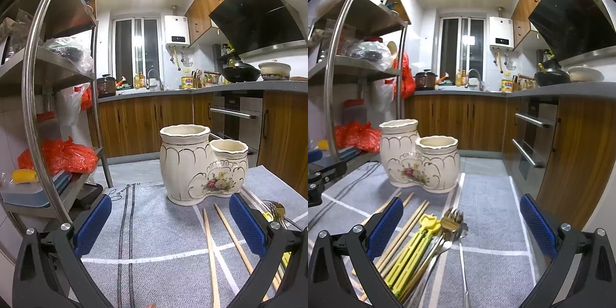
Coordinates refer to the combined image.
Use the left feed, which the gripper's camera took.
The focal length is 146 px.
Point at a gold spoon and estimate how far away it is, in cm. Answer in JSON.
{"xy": [279, 210], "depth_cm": 18.1}
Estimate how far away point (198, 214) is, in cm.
23.2
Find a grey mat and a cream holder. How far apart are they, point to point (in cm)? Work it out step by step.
Grey mat: at (152, 227), depth ≈ 21.0 cm
Cream holder: at (202, 165), depth ≈ 22.2 cm
Difference in the image plane ≈ 12.5 cm
Depth difference = 22.2 - 21.0 = 1.2 cm
Straight-line distance = sqrt(difference in the image plane^2 + depth difference^2) = sqrt(12.5^2 + 1.2^2) = 12.6 cm
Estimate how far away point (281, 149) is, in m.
0.52
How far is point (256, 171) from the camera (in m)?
0.34
